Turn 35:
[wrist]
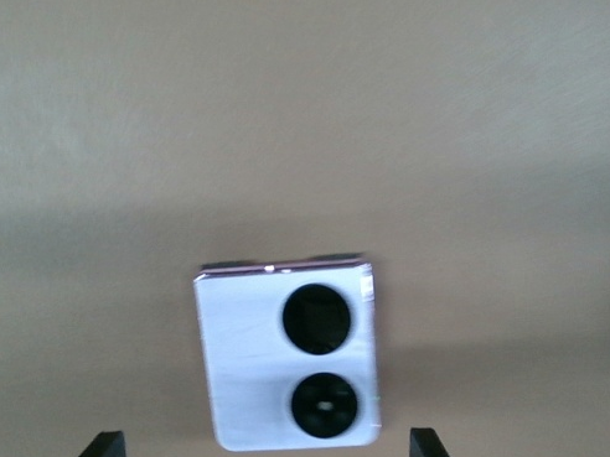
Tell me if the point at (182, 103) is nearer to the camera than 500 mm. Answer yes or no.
Yes
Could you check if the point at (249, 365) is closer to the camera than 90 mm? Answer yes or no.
No
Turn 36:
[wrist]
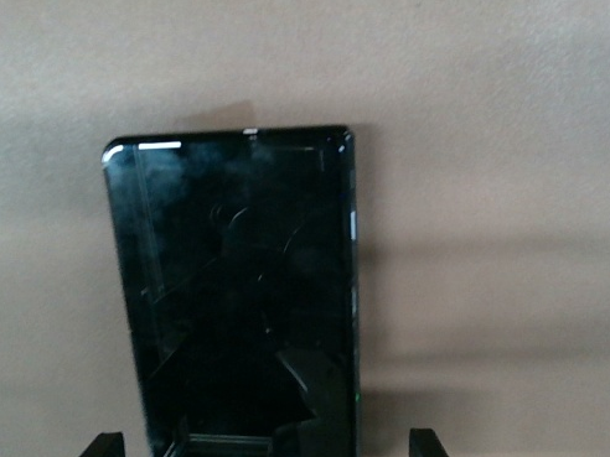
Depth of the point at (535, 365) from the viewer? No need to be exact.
145 mm
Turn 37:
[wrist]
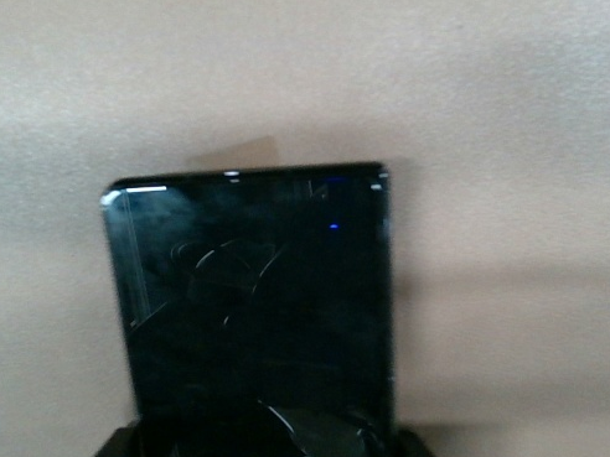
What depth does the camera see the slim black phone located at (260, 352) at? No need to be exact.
122 mm
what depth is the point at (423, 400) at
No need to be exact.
132 mm
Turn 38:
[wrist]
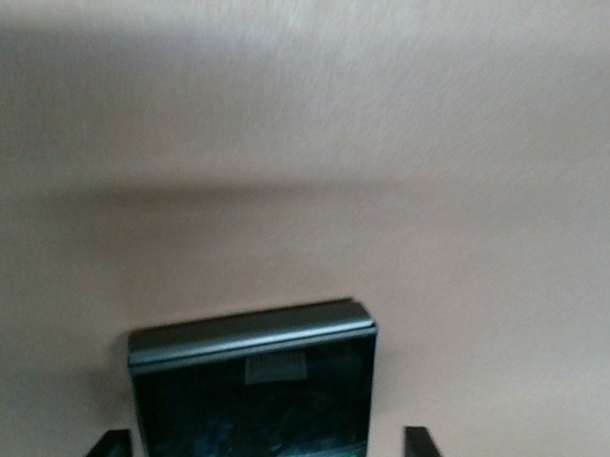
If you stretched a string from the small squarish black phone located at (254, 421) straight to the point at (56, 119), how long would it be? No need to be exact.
99 mm
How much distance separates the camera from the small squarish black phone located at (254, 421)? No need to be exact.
143 mm
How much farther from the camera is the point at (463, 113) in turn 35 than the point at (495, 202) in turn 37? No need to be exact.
84 mm
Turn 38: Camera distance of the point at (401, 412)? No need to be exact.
180 mm
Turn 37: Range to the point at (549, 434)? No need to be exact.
131 mm
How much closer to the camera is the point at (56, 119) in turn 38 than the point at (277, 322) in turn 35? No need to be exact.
91 mm
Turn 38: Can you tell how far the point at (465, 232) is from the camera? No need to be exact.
159 mm
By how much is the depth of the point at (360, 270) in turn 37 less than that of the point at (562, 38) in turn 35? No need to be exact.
83 mm
